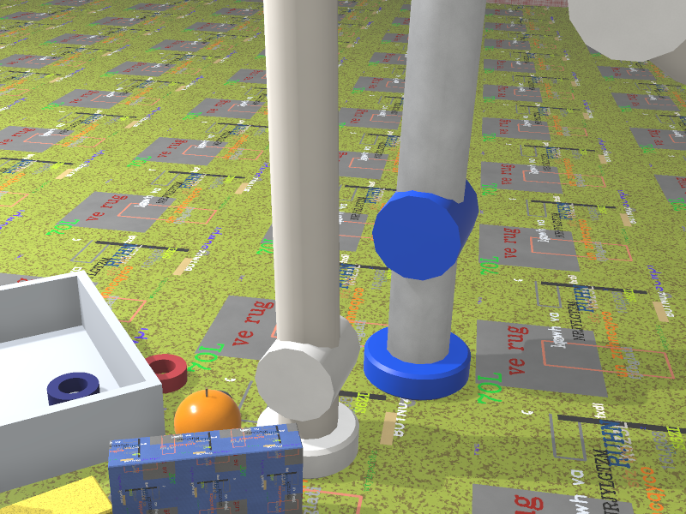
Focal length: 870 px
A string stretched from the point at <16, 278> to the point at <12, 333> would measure nineteen centimetres.
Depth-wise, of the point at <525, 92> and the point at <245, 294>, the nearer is the point at <245, 294>.
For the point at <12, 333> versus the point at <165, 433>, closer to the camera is the point at <165, 433>.
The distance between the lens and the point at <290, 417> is eighty-six centimetres.
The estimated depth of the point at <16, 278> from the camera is one hundred twenty-six centimetres.
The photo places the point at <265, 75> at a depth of two hundred forty-six centimetres.
